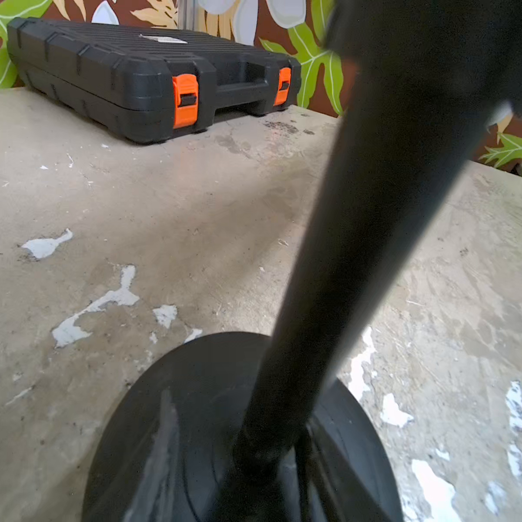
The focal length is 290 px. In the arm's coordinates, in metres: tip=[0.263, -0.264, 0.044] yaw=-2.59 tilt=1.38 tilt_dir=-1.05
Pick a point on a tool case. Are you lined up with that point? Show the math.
Tool case: pixel (145, 80)
Where the gripper would land if lowered vertically: (240, 422)
Offset right in the picture ≈ -0.099 m
Offset up in the picture ≈ 0.286 m
Picture right, in the arm's axes = (cos(yaw), sin(yaw)) = (cos(-2.59), sin(-2.59)) = (-0.852, -0.524)
Picture up, in the arm's axes = (-sin(yaw), cos(yaw)) = (0.524, -0.852)
Move = offset right × picture right + offset up × picture up = -0.099 × (-0.852, -0.524) + 0.286 × (0.524, -0.852) = (0.234, -0.192) m
New position = tip + move = (0.263, -0.264) + (0.234, -0.192) = (0.497, -0.456) m
Distance to move = √(0.234² + (-0.192)²) = 0.303 m
Lined up (within 0.02 m)? 0.303 ≥ 0.02, so no
